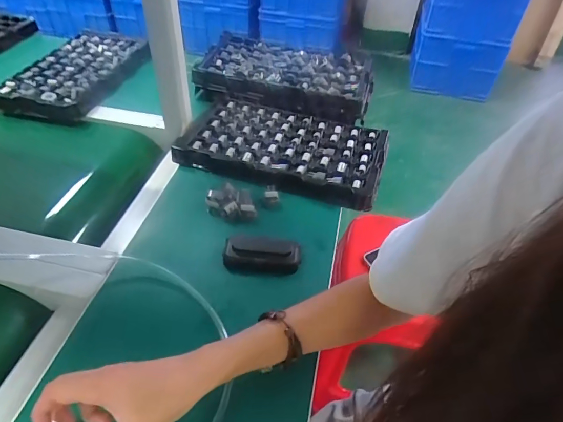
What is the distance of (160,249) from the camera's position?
1.836 feet

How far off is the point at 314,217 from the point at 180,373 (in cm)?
34.5

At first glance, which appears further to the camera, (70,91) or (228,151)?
(70,91)

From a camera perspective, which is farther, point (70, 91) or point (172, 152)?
point (70, 91)

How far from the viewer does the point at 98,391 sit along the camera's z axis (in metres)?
0.336

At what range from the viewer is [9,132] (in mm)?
804

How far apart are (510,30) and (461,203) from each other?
8.129 ft

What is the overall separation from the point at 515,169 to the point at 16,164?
0.887 m

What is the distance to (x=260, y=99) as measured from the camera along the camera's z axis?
821 mm

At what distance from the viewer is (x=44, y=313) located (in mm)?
549

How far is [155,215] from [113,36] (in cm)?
67.4

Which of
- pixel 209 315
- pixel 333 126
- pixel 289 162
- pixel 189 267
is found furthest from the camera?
pixel 333 126

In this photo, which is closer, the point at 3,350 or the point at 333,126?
the point at 3,350

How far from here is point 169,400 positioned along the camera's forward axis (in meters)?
0.344

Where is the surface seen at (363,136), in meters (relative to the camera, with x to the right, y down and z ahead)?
(0.158, -0.142, 0.755)

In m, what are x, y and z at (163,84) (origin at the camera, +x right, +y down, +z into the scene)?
(-0.221, -0.237, 0.736)

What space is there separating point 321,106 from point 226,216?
33.9 centimetres

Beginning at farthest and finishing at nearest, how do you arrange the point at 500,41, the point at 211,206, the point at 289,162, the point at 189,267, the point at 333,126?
the point at 500,41
the point at 333,126
the point at 289,162
the point at 211,206
the point at 189,267

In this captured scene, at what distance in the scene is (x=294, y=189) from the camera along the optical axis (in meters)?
0.657

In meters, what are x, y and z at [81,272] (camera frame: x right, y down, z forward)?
(-0.276, 0.084, 0.541)

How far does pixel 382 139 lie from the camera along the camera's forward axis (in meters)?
0.736

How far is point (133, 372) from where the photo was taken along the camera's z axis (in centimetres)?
35.3

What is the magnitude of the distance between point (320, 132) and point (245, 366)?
50.6cm
